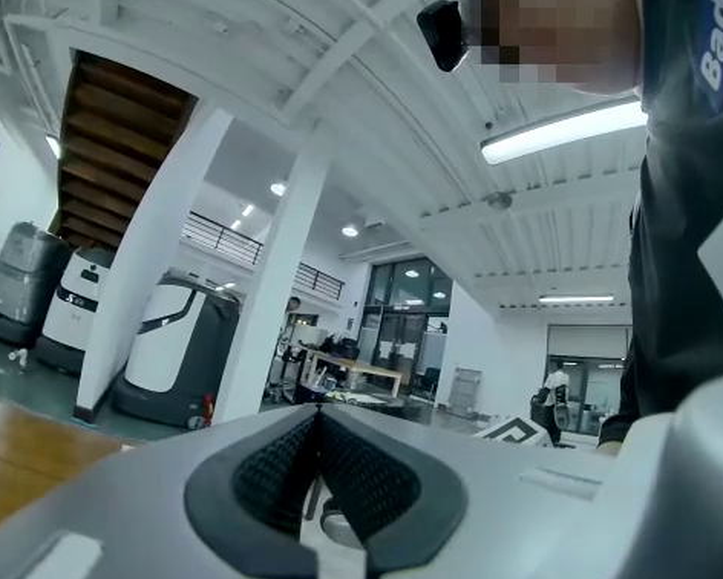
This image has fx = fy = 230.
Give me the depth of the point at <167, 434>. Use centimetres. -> 98.8 centimetres
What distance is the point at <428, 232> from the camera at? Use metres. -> 2.769 metres
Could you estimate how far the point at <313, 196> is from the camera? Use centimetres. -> 157.7 centimetres
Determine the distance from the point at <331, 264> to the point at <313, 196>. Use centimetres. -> 509.6 centimetres
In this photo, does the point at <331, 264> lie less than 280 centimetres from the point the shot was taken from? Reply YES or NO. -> NO
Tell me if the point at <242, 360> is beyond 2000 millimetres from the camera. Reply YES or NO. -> NO
